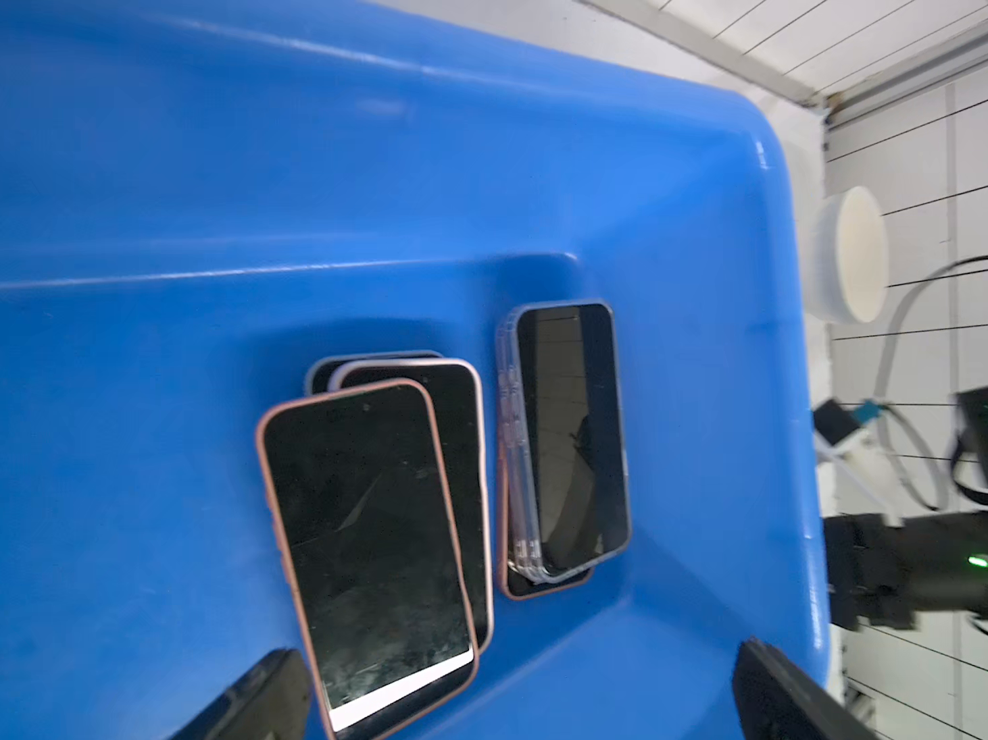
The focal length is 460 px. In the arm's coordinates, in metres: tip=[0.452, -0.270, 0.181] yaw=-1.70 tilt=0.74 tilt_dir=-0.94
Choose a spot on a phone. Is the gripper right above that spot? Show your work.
Phone: at (352, 462)
Going straight down, the gripper lands at: (348, 535)
Error right in the image: about 0.001 m
Error up in the image: about 0.029 m
Image right, in the arm's axes = (cos(yaw), sin(yaw)) = (cos(-1.70), sin(-1.70)) = (-0.129, -0.992)
Image up, in the arm's axes = (-sin(yaw), cos(yaw)) = (0.992, -0.129)
Move = error right * image right + error up * image up = 0.001 * (-0.129, -0.992) + 0.029 * (0.992, -0.129) = (0.029, -0.005) m
New position = tip + move = (0.452, -0.270) + (0.029, -0.005) = (0.481, -0.275) m
Length of the move = sqrt(0.029^2 + (-0.005)^2) = 0.029 m
Lined up (within 0.02 m)? 0.029 >= 0.02, so no
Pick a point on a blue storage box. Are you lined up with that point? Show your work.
Blue storage box: at (158, 200)
Going straight down, the gripper lands at: (348, 535)
Error right in the image: about -0.065 m
Error up in the image: about 0.113 m
Image right, in the arm's axes = (cos(yaw), sin(yaw)) = (cos(-1.70), sin(-1.70)) = (-0.129, -0.992)
Image up, in the arm's axes = (-sin(yaw), cos(yaw)) = (0.992, -0.129)
Move = error right * image right + error up * image up = -0.065 * (-0.129, -0.992) + 0.113 * (0.992, -0.129) = (0.120, 0.050) m
New position = tip + move = (0.452, -0.270) + (0.120, 0.050) = (0.572, -0.220) m
Length of the move = sqrt(0.120^2 + 0.050^2) = 0.130 m
Lined up (within 0.02 m)? 0.130 >= 0.02, so no
